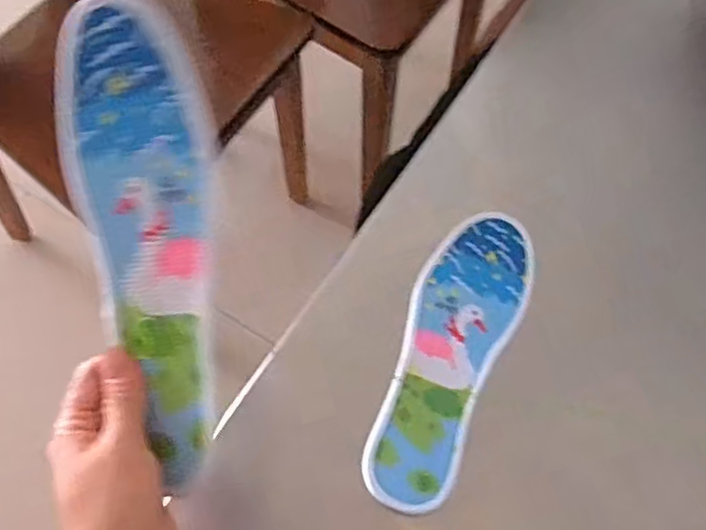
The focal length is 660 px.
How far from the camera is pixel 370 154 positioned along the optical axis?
3.745 feet

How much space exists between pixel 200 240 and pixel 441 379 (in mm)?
230

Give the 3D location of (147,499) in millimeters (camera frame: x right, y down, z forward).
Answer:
(-94, 107, 298)

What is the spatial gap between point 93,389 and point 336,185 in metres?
0.911

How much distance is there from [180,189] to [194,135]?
0.087 feet

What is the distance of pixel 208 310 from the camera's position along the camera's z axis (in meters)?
0.318

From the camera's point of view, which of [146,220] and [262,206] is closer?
[146,220]

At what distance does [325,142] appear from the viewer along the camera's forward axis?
44.58 inches

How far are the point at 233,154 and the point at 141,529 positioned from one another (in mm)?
973

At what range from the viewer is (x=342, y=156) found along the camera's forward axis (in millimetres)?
1160

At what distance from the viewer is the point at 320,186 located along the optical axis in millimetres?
1222

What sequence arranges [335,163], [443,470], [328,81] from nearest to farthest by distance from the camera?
[443,470] → [328,81] → [335,163]

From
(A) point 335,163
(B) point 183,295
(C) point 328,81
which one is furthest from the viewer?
(A) point 335,163

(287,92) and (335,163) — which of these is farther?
(335,163)

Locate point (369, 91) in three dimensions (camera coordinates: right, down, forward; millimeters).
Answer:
(25, -275, 1040)

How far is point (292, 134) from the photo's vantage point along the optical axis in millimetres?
1115

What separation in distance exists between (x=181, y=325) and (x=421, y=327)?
0.222 meters

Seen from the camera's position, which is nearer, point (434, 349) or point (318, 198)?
point (434, 349)

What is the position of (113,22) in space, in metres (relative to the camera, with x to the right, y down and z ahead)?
(-0.113, -0.114, 0.300)

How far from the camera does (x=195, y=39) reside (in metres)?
1.117

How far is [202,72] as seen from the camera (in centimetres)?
114.7

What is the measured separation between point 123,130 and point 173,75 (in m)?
0.038

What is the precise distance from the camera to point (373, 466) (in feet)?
1.454
